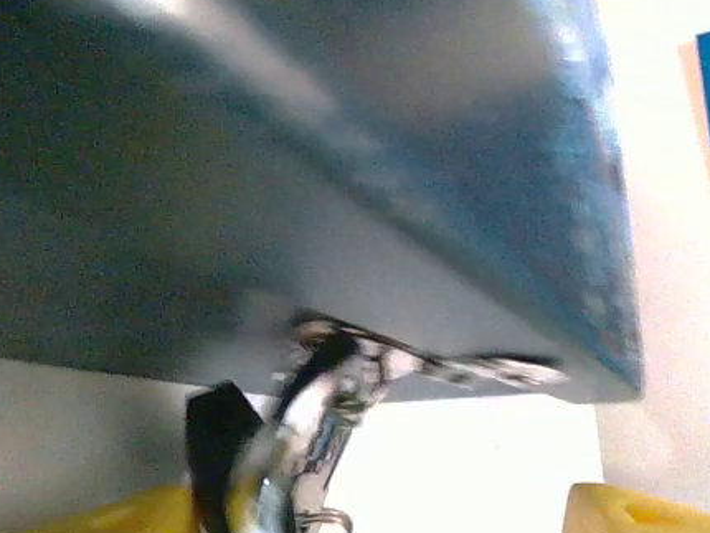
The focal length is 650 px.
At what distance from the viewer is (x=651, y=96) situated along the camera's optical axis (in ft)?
1.947

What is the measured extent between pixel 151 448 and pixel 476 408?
184 millimetres

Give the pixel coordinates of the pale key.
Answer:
[494, 368]

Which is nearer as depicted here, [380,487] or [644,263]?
[380,487]

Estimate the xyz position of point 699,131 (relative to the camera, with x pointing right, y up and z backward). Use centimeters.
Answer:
(31.2, 12.3, -57.9)

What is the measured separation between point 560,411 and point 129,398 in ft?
1.235

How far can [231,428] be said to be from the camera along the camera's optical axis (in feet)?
0.316

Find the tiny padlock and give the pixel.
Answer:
[235,507]

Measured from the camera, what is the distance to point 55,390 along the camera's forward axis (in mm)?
98

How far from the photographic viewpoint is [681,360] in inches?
23.35

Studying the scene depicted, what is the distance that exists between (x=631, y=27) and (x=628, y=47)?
18 millimetres

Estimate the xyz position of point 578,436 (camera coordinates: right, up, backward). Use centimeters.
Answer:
(16.7, -12.7, -47.6)

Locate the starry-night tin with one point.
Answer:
(255, 131)

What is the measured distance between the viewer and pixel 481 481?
0.266 m

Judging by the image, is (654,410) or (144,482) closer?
(144,482)

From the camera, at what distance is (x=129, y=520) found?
0.264 ft

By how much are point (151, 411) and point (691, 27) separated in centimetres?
62.4

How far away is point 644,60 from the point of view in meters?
0.595

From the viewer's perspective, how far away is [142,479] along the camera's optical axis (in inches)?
4.32
